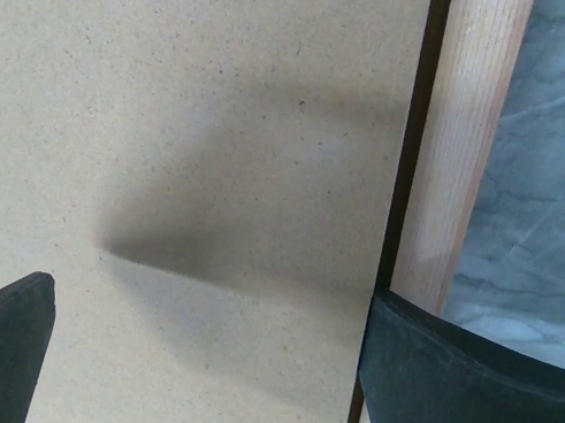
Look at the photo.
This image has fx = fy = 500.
Q: For this image, determine the depth of the spot at pixel 438,372.
A: 9.0 cm
Q: Distance of the backing board at 124,99 from the lens?
A: 13.7 cm
